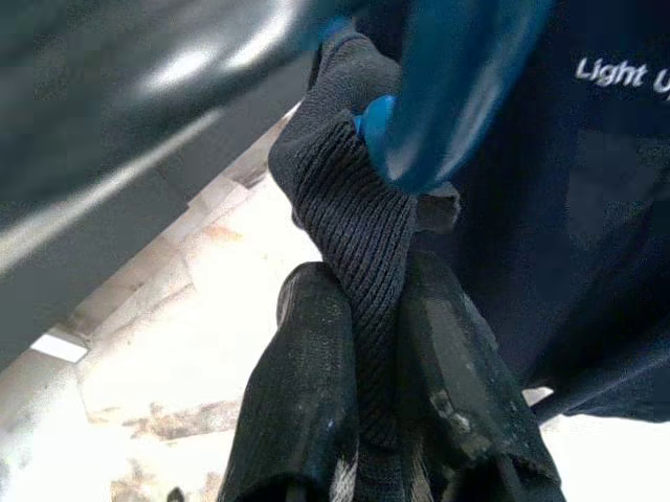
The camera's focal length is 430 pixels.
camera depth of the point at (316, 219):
7.7 cm
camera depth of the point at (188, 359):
86.2 cm
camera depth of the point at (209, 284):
92.6 cm
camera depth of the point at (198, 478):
76.3 cm
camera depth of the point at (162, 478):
77.4 cm
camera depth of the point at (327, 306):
7.1 cm
